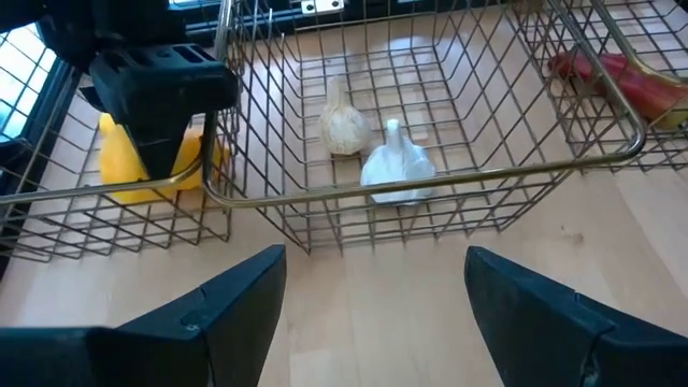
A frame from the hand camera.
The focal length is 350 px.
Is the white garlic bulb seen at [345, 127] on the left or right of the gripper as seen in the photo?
I'd say left.
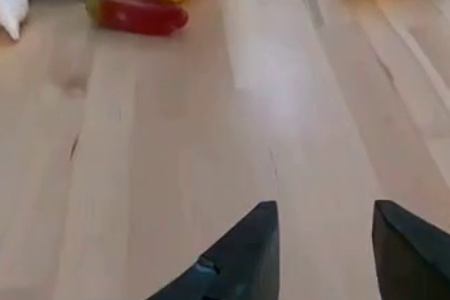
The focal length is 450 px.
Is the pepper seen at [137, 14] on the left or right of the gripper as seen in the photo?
I'd say left.
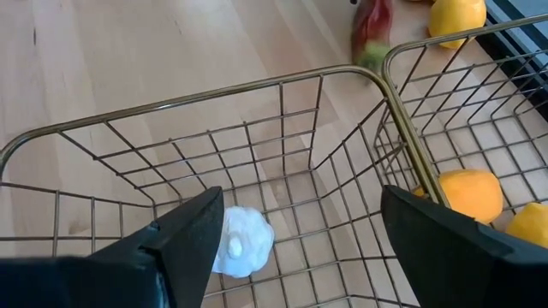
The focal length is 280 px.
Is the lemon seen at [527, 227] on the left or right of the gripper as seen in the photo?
I'd say right.
